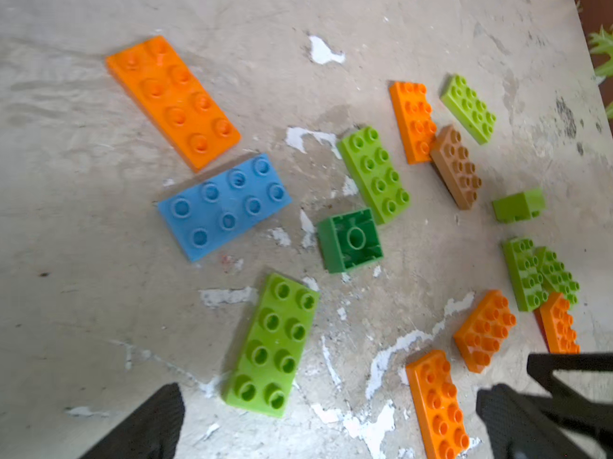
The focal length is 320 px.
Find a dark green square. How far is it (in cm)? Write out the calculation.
Location: (350, 240)
Opposite edges: (320, 248), (377, 234)
Span in pixels = √((377 - 320)² + (248 - 234)²) = 59 px
Physical span ≈ 3.8 cm
Distance = focal length × physical span / span in pixels = 320 × 3.8 / 59 = 20.6 cm
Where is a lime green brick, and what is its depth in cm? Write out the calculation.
Location: (271, 345)
Opposite edges: (246, 336), (302, 354)
Span in pixels = √((302 - 246)² + (354 - 336)²) = 59 px
Physical span ≈ 3.2 cm
Distance = focal length × physical span / span in pixels = 320 × 3.2 / 59 = 17.4 cm
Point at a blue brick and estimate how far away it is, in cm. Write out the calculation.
Location: (226, 206)
Opposite edges: (173, 234), (277, 175)
Span in pixels = √((277 - 173)² + (234 - 175)²) = 120 px
Physical span ≈ 6.3 cm
Distance = focal length × physical span / span in pixels = 320 × 6.3 / 120 = 16.8 cm
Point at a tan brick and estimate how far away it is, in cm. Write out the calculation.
Location: (457, 167)
Opposite edges: (439, 132), (473, 205)
Span in pixels = √((473 - 439)² + (205 - 132)²) = 81 px
Physical span ≈ 6.5 cm
Distance = focal length × physical span / span in pixels = 320 × 6.5 / 81 = 25.7 cm
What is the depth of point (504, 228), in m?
0.31
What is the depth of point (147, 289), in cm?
15.1
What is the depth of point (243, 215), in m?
0.17
